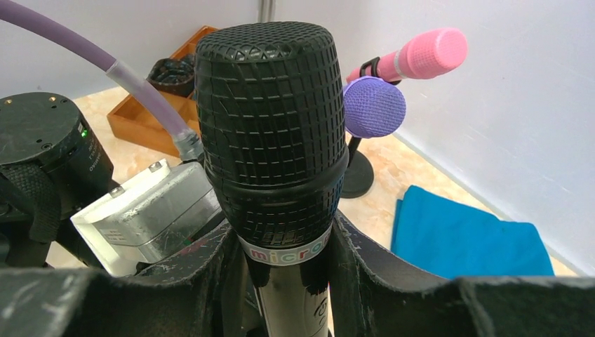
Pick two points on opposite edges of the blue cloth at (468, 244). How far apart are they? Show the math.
True size ≈ 23.2 cm
Edge pixels: (395, 220), (553, 272)
Size in the image = √((553 - 395)² + (272 - 220)²) = 166 px
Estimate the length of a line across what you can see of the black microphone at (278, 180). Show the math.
True size ≈ 3.8 cm
Edge pixels: (213, 187), (343, 175)
Size in the image = √((343 - 213)² + (187 - 175)²) = 131 px
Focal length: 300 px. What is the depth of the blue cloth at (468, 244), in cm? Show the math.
Depth = focal length × true size / size in the image = 300 × 23.2 / 166 = 41.9 cm
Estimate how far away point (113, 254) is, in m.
0.138
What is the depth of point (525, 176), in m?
0.521
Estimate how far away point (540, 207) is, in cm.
52.5
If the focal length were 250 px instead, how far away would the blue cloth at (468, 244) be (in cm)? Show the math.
Depth = focal length × true size / size in the image = 250 × 23.2 / 166 = 34.9 cm
